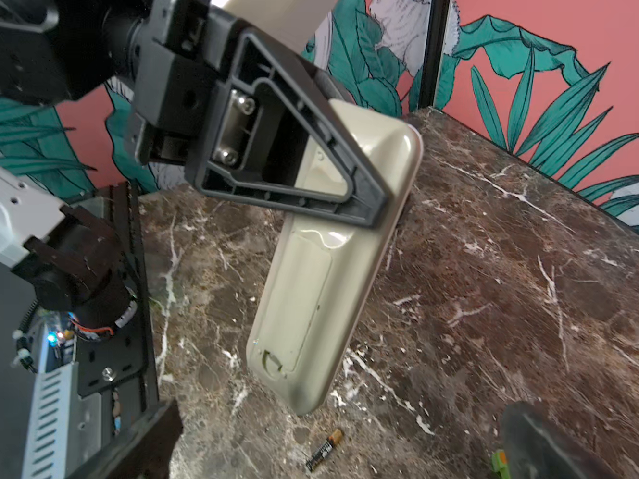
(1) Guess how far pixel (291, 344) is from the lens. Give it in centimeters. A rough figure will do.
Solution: 15 centimeters
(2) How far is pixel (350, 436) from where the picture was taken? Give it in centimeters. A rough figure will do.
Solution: 34 centimeters
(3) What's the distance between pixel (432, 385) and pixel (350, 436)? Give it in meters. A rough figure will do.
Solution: 0.11 meters
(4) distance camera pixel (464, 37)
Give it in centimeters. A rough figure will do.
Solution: 70 centimeters
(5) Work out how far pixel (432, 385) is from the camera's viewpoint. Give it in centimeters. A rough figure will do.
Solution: 36 centimeters
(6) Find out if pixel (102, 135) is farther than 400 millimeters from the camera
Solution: Yes
